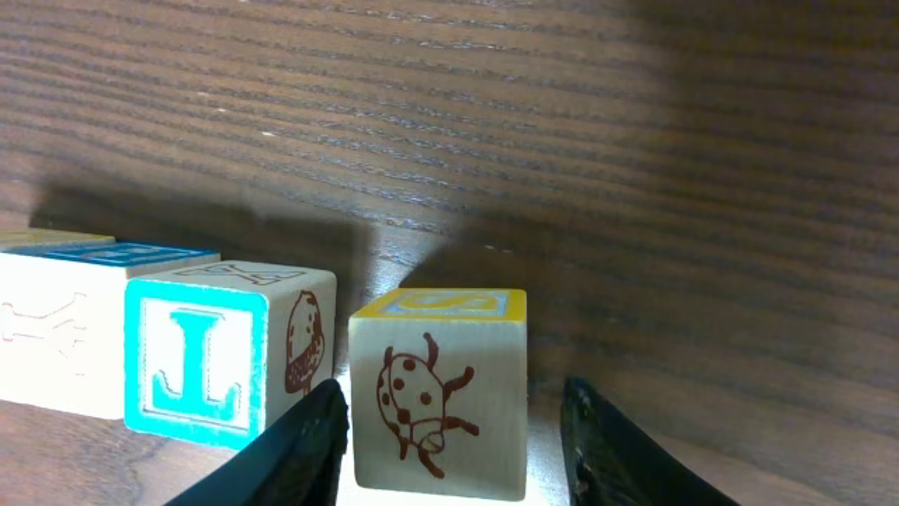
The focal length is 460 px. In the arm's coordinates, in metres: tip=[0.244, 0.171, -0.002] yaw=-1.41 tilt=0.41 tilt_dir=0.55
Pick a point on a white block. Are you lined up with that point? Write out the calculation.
White block: at (61, 283)
Where the gripper would land: (444, 418)
Error right in the picture ≈ -0.071 m
Error up in the picture ≈ 0.029 m
Picture right, in the arm's axes = (cos(yaw), sin(yaw)) = (cos(-1.41), sin(-1.41)) = (0.160, -0.987)
Picture up, in the arm's axes = (-sin(yaw), cos(yaw)) = (0.987, 0.160)
Move = error right × picture right + error up × picture up = -0.071 × (0.160, -0.987) + 0.029 × (0.987, 0.160) = (0.017, 0.075) m
Target = tip + move = (0.244, 0.171) + (0.017, 0.075) = (0.261, 0.246) m
Distance to move = √(0.017² + 0.075²) = 0.077 m
Lined up (within 0.02 m)? 0.077 ≥ 0.02, so no
